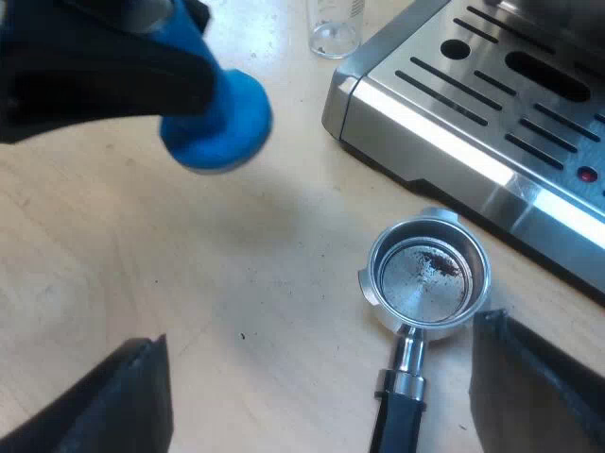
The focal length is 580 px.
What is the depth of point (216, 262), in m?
0.362
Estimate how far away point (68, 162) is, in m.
0.404
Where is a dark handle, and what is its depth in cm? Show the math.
Location: (398, 424)
Endpoints: (377, 421), (418, 430)
Size in the image = √((418 - 377)² + (430 - 421)²) = 42 px
Physical size ≈ 2.0 cm
Distance = focal length · physical size / size in the image = 580 · 2.0 / 42 = 27.6 cm
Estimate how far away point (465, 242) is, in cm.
29.4
